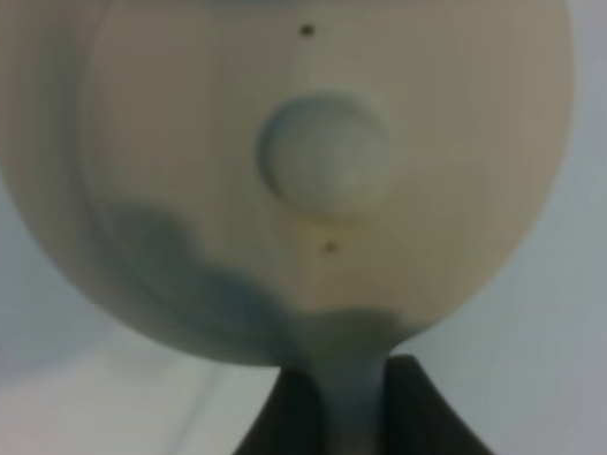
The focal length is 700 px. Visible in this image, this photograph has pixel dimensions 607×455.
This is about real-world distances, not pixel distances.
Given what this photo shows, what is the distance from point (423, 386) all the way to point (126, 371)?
0.150 m

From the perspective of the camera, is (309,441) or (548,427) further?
(548,427)

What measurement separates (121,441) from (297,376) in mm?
149

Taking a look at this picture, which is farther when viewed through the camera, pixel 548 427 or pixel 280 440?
pixel 548 427

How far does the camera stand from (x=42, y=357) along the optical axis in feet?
0.663

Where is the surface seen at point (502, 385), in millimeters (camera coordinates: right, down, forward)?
(89, 71, 316)

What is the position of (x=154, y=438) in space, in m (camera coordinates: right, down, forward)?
(-0.052, 0.074, 0.250)

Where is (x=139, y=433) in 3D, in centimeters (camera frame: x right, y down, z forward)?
(-5.5, 7.0, 24.3)

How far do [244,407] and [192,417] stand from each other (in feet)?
0.104

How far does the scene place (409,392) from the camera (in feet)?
0.330

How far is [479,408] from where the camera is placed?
0.322m

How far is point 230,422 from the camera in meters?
0.286

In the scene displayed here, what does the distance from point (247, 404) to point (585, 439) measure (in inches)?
6.53

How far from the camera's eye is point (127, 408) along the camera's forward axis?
23.5cm

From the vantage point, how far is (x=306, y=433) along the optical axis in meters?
0.092

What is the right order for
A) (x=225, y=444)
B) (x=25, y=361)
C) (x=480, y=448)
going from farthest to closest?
1. (x=225, y=444)
2. (x=25, y=361)
3. (x=480, y=448)

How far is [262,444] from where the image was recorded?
90 millimetres

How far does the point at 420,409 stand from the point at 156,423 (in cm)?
17.2

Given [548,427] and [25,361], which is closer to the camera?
[25,361]

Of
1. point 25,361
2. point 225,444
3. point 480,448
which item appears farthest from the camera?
point 225,444

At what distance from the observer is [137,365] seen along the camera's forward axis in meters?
0.235

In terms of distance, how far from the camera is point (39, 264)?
19.4cm
